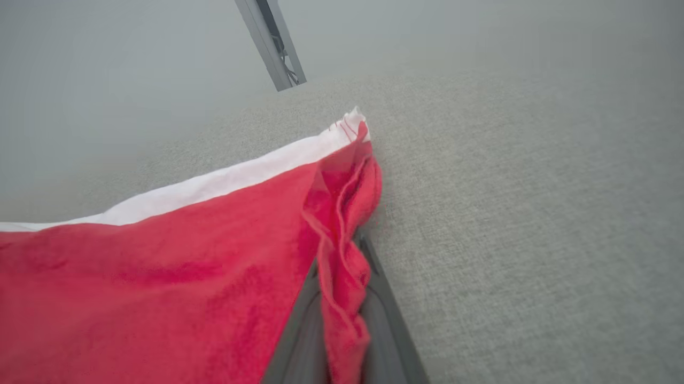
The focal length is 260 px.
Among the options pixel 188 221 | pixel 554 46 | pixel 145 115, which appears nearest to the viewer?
pixel 188 221

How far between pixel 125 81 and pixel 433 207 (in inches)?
27.78

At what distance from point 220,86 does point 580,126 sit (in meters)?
0.63

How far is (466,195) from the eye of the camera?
0.411 ft

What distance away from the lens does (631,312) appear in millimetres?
79

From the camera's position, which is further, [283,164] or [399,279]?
[283,164]

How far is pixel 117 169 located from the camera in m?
0.27

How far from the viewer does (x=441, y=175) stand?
13.8 centimetres

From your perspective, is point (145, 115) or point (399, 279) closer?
point (399, 279)

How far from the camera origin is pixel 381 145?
0.551 ft

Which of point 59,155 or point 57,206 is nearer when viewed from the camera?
point 57,206

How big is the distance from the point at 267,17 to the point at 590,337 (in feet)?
2.10

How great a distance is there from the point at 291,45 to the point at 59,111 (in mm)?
540

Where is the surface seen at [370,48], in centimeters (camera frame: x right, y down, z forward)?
(6.2, -35.3, 55.8)

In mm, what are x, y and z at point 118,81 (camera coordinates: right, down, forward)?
(-469, -278, 538)

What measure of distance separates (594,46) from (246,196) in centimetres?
28.8

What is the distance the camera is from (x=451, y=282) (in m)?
0.10

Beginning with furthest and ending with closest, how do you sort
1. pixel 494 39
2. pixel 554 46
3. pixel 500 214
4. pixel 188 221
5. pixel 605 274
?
1. pixel 494 39
2. pixel 554 46
3. pixel 188 221
4. pixel 500 214
5. pixel 605 274

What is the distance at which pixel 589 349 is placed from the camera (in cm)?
7.7

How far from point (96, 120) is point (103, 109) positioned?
0.04m

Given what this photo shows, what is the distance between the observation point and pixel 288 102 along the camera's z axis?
269 mm

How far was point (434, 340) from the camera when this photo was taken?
0.09m

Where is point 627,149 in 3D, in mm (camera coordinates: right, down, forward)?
(137, -30, 120)
